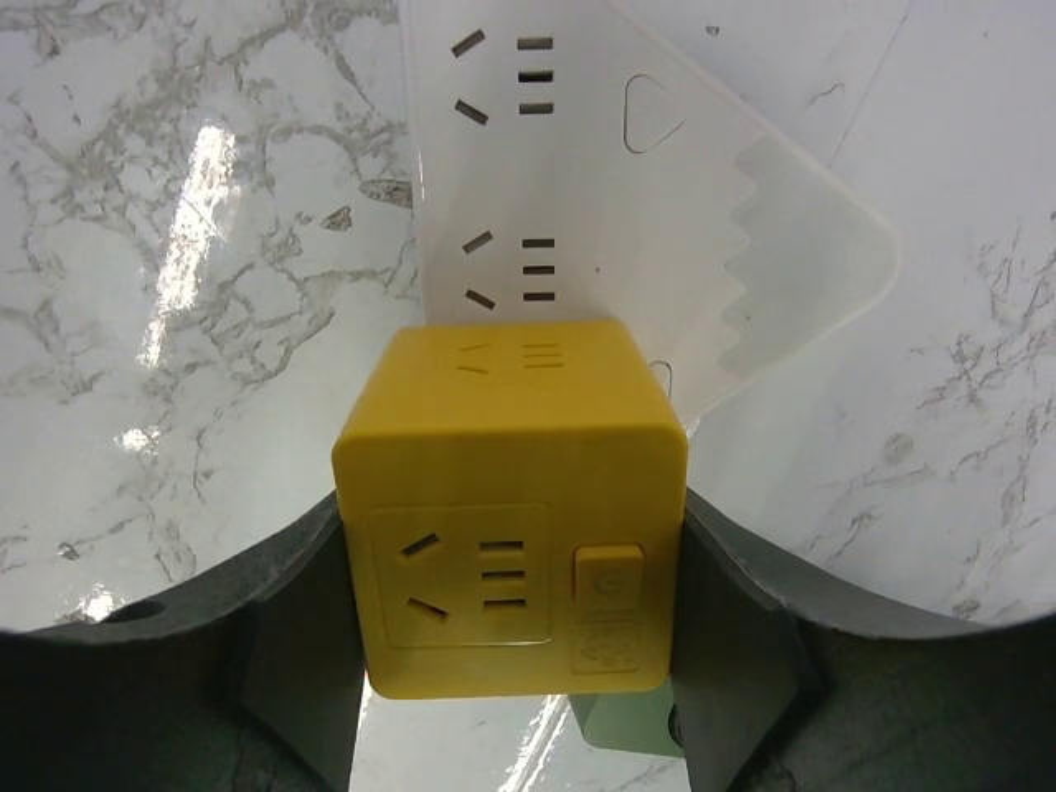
### If the photo were a map with north at the top, would the yellow block at [512, 454] be south of the white socket strip?
yes

### If a scanner read this picture from top to bottom, which of the white socket strip or the yellow block at [512, 454] would get scanned last?
the yellow block

